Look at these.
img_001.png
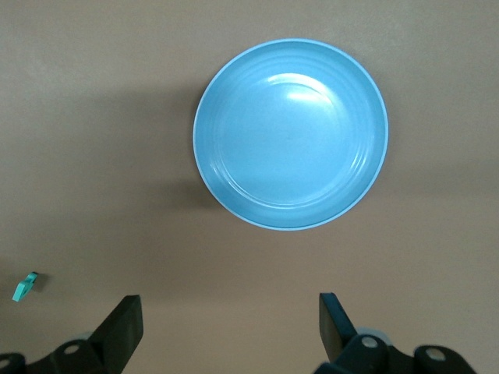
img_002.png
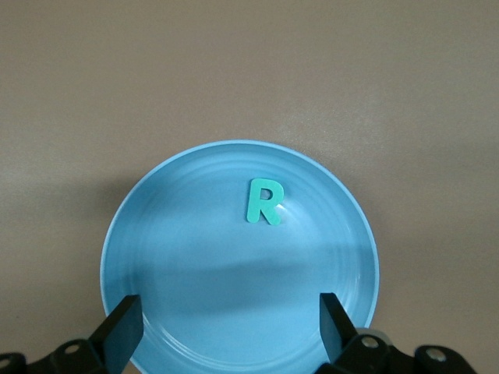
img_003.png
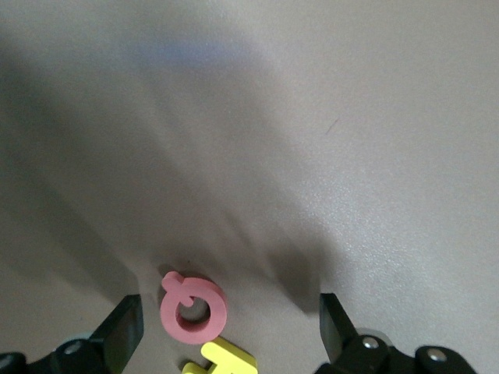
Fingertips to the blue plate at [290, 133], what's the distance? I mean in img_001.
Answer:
Something like 8 in.
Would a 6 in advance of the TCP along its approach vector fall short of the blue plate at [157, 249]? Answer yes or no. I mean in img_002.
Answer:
No.
